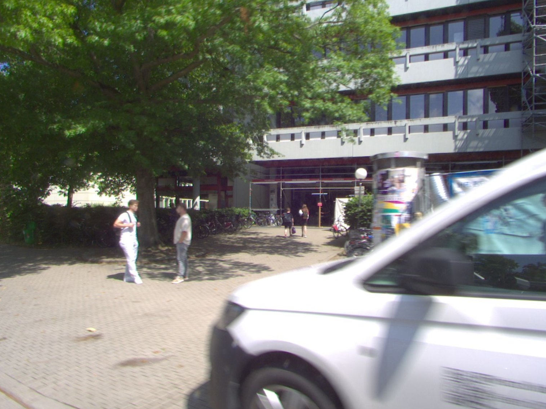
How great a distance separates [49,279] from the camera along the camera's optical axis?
801 centimetres

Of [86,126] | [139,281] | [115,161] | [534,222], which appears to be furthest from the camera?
[115,161]

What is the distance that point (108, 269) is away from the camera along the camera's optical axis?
934 centimetres

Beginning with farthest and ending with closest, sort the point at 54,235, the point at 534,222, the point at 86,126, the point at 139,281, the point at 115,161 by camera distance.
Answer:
the point at 54,235
the point at 115,161
the point at 86,126
the point at 139,281
the point at 534,222

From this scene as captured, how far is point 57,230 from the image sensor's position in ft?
53.6

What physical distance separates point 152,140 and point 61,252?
4.96 metres

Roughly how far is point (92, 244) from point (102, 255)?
14.4 ft

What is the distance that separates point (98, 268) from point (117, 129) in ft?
12.3

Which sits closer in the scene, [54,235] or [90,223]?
[54,235]

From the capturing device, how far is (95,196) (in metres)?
58.6

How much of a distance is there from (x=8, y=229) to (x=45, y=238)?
108 inches

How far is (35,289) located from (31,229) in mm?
10332

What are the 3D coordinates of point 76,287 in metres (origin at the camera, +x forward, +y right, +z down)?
(7.35, -3.99, 1.62)

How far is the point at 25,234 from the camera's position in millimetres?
17410

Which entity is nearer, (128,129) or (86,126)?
(86,126)

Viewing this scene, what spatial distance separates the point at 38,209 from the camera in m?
17.1

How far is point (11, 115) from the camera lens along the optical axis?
9554mm

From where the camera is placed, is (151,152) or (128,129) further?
(151,152)

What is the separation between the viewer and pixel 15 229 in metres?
18.6

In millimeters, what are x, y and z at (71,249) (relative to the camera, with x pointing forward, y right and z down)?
(13615, -7533, 1652)

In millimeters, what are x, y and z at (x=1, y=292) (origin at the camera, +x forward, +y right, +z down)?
(7040, -5234, 1633)

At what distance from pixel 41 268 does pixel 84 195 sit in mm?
53944

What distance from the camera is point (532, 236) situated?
1.33 metres
